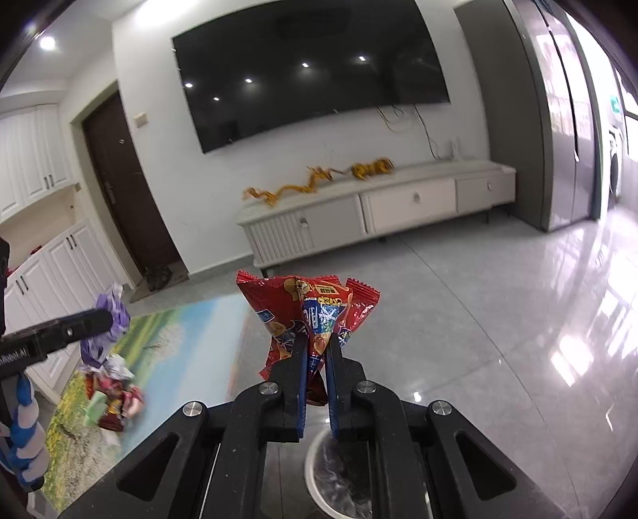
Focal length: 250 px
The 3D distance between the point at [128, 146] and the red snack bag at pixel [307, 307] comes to 256.6 centimetres.
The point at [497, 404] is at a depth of 50.7 centimetres.
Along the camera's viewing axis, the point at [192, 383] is 32.1 centimetres out.
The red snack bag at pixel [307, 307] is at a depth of 11.1 centimetres.
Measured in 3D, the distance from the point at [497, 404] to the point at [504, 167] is 140.8 centimetres.
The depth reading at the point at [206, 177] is 130.3 centimetres.
